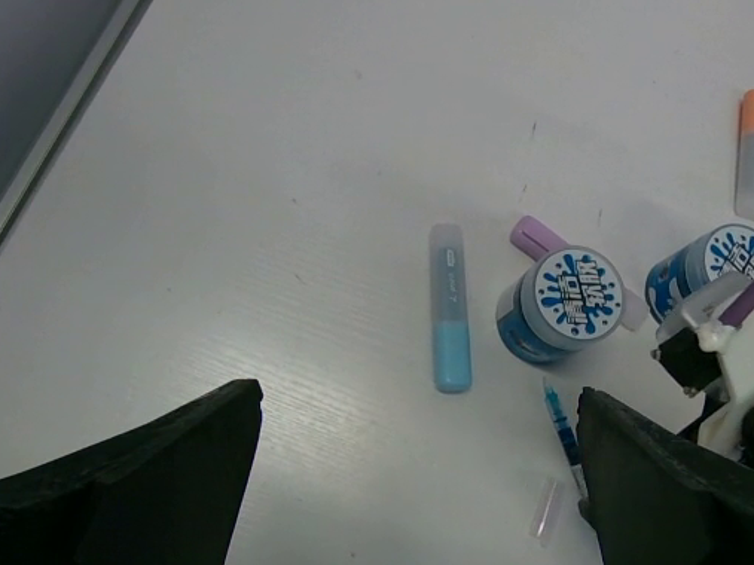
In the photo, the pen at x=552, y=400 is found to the right of the gripper.
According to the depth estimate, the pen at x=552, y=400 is 16.2 inches from the camera.
